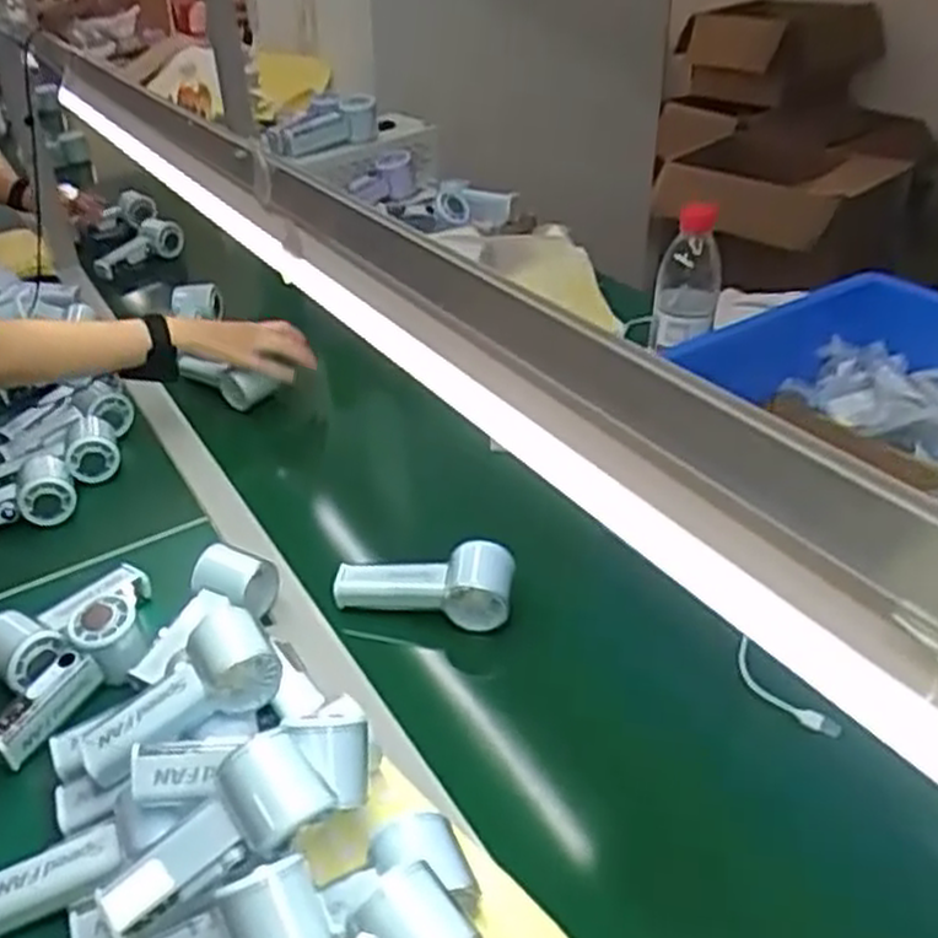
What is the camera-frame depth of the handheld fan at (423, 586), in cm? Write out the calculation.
Edges: (338, 567), (511, 592)
Real size across the line of sight ≈ 15.4 cm
Size in pixels = √((511 − 338)² + (592 − 567)²) = 175 px
Focal length ≈ 940 px
Distance = focal length × real size / size in pixels = 940 × 15.4 / 175 = 82.7 cm
